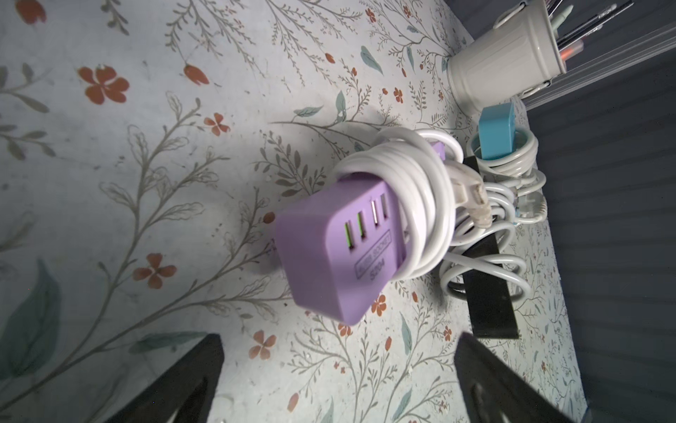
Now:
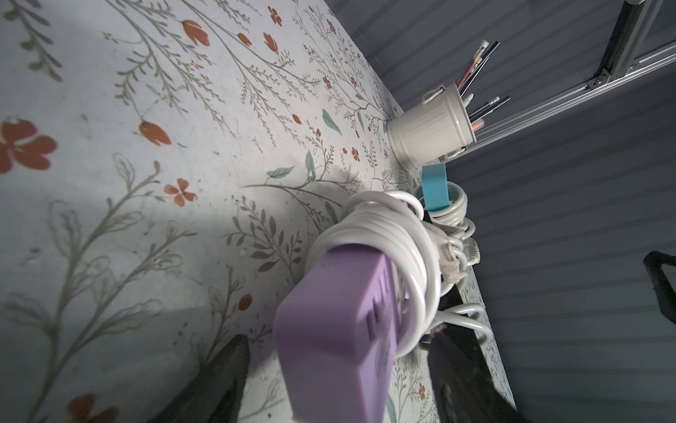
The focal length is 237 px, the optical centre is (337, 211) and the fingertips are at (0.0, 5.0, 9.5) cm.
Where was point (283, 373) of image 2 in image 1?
[283, 265]
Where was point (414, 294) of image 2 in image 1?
[412, 224]
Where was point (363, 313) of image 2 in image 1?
[340, 220]
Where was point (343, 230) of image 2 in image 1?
[351, 160]
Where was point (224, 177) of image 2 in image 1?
[254, 114]
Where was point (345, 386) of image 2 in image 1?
[326, 277]
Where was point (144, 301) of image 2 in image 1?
[191, 202]
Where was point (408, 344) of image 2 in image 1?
[406, 269]
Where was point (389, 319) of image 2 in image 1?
[387, 242]
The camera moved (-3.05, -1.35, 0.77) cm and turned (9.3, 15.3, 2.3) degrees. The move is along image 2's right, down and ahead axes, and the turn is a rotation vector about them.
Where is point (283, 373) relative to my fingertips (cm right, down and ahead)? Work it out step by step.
Same point in image 1: (283, 265)
Lens distortion: small
Corrected for the turn = (283, 265) rotated by (-9.3, -15.3, -2.3) degrees = (208, 320)
Parallax in x = 208 - 283 = -75 px
Pixels from centre = 208 - 337 = -129 px
Depth = (focal length * move right - pixels from centre * move ahead) / parallax = (237 * (-3.05) - (-129) * 0.77) / (-75) = (-722.85 - (-99.33)) / (-75) = -623.52 / (-75) = 8.3 cm
Right of the camera ≈ -1.9 cm
Down from the camera ≈ 5.3 cm
From the fingertips = (right, down, depth) - fingertips = (-1.9, 5.3, 8.3) - (0.0, 5.0, 9.5) = (-1.9, 0.3, -1.2) cm
Is that point where the fingertips would close? yes
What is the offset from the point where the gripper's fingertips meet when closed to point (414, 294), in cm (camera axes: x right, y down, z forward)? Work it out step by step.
Same point in image 1: (412, 224)
Lens distortion: small
Corrected for the turn = (412, 224) rotated by (-9.3, -15.3, -2.3) degrees = (348, 260)
Parallax in x = 348 - 414 = -66 px
Pixels from centre = 348 - 337 = 11 px
Depth = (focal length * move right - pixels from centre * move ahead) / parallax = (237 * (-3.05) - 11 * 0.77) / (-66) = (-722.85 - 8.47) / (-66) = -731.32 / (-66) = 11.1 cm
Right of the camera ≈ 3.6 cm
Down from the camera ≈ 3.7 cm
From the fingertips = (right, down, depth) - fingertips = (3.6, 3.7, 11.1) - (0.0, 5.0, 9.5) = (3.6, -1.3, 1.6) cm
Is that point where the fingertips would close? no
